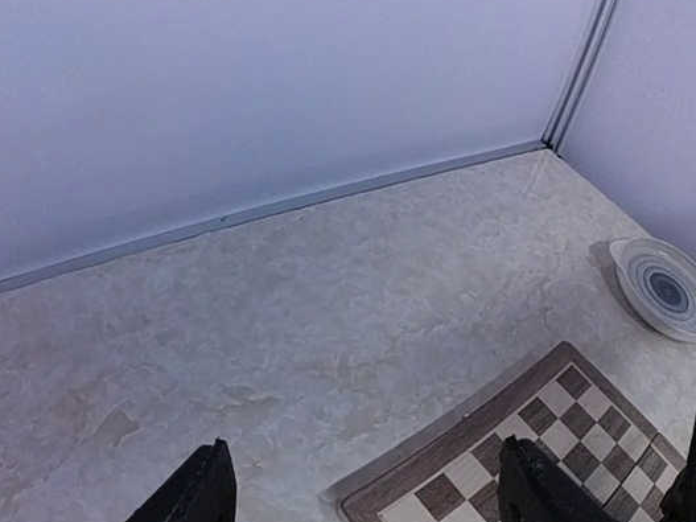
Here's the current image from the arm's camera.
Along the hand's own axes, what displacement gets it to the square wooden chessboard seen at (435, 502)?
right by 5.7 cm / down by 23.0 cm / forward by 12.8 cm
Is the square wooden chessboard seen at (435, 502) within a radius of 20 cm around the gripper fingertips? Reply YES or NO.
NO
